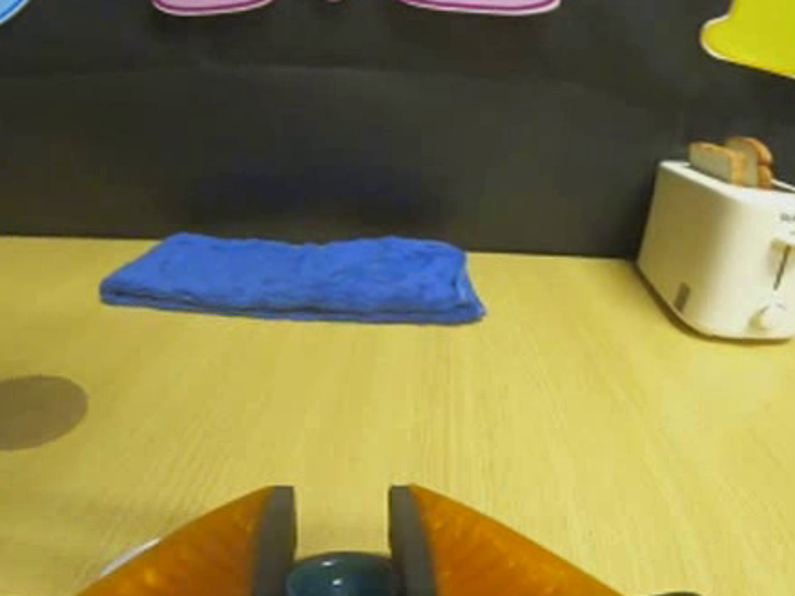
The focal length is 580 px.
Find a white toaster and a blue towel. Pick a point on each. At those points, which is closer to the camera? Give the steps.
White toaster: at (735, 237), depth ≈ 41.2 cm
Blue towel: at (385, 279), depth ≈ 55.2 cm
Comparison: 41.2 < 55.2
Closer: white toaster
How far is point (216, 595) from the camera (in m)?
0.088
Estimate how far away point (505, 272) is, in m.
0.624
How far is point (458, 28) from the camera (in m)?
0.529
